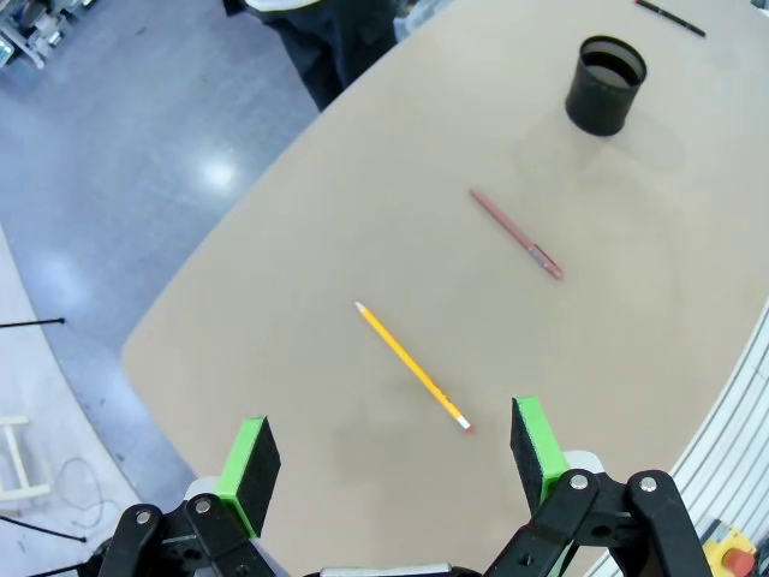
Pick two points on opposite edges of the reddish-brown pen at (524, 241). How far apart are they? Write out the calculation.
Real size: about 14.2 cm
Edge pixels: (472, 188), (561, 278)
Apparent size = sqrt((561 - 472)^2 + (278 - 188)^2) = 127 px
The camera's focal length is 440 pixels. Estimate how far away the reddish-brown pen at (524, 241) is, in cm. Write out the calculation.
Distance = focal length * real size / apparent size = 440 * 14.2 / 127 = 49.2 cm
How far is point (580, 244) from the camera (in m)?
0.45
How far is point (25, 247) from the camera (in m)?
1.89
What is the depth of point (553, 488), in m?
0.09
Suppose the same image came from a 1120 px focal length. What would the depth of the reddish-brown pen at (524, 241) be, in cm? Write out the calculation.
Distance = focal length * real size / apparent size = 1120 * 14.2 / 127 = 125.2 cm
